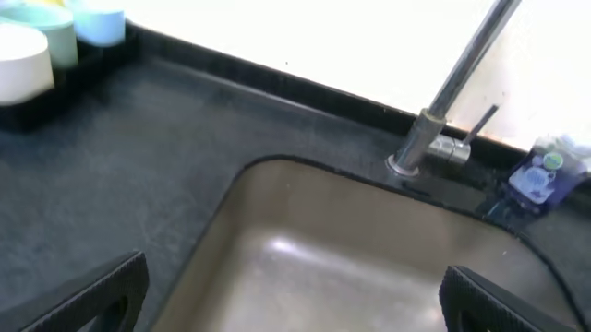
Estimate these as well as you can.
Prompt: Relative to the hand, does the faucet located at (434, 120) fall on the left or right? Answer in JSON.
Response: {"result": "right"}

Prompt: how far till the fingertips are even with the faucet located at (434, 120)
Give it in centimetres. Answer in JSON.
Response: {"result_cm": 28.5}

